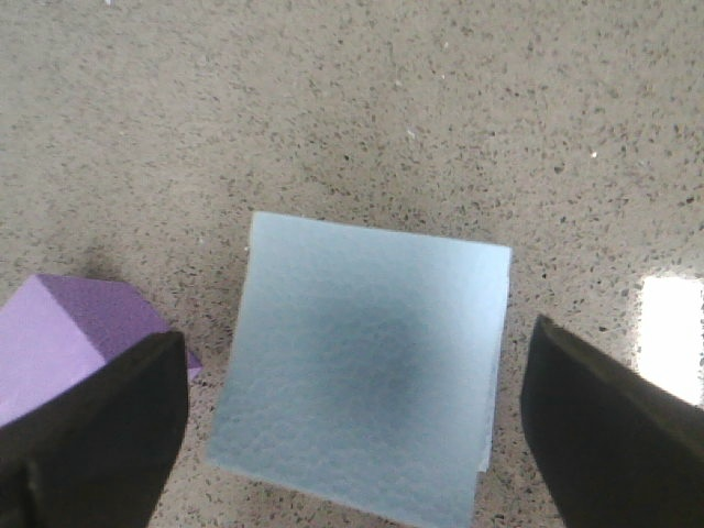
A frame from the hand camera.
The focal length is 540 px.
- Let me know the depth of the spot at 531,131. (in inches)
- About 9.3 in.
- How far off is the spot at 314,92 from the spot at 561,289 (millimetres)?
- About 146 mm.
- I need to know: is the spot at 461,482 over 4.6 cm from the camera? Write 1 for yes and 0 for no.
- 1
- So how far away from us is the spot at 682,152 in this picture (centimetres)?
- About 21.9 cm.
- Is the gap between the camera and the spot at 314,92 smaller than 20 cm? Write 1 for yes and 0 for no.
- 0
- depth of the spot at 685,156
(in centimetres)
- About 21.9 cm.
